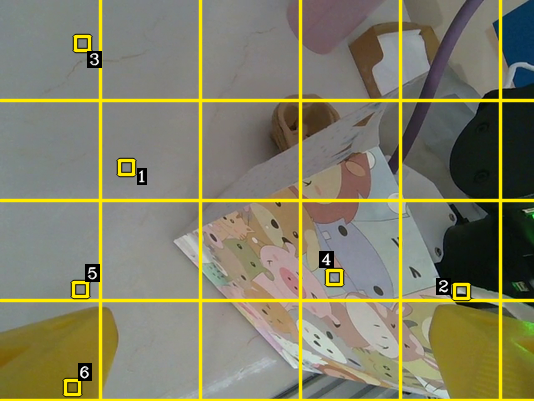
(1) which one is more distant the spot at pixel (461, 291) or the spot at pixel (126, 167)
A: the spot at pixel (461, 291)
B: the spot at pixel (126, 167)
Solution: B: the spot at pixel (126, 167)
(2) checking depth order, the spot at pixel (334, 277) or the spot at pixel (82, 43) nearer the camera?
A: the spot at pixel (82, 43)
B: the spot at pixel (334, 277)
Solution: B: the spot at pixel (334, 277)
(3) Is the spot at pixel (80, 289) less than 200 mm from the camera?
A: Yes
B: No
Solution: B: No
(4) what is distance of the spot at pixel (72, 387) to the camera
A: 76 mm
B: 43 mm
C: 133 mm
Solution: A: 76 mm
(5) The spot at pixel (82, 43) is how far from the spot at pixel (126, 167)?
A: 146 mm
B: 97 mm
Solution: A: 146 mm
